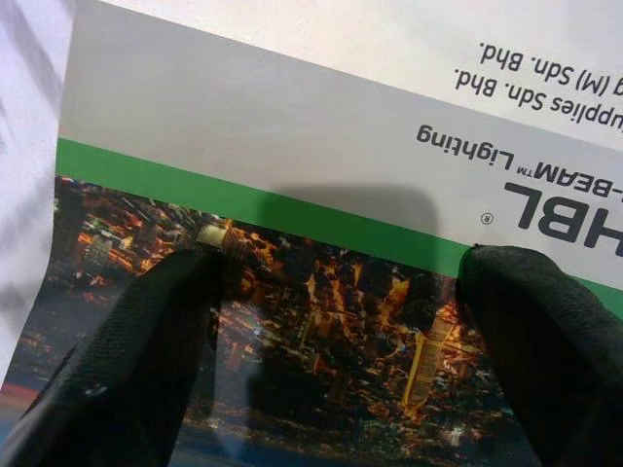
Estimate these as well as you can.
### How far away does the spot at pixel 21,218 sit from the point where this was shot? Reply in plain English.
Roughly 10.1 centimeters from the viewpoint.

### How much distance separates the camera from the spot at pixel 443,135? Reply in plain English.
9.4 centimeters, roughly.

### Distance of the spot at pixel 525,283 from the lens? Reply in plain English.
That's 7.4 centimeters.

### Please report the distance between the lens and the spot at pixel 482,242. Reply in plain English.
About 9.7 centimeters.

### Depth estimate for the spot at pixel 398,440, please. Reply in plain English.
Depth: 11.2 centimeters.

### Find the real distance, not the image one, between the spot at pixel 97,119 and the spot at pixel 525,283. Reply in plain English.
Estimated: 10.3 centimeters.

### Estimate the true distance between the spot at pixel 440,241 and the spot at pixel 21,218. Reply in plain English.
I get 10.8 centimeters.

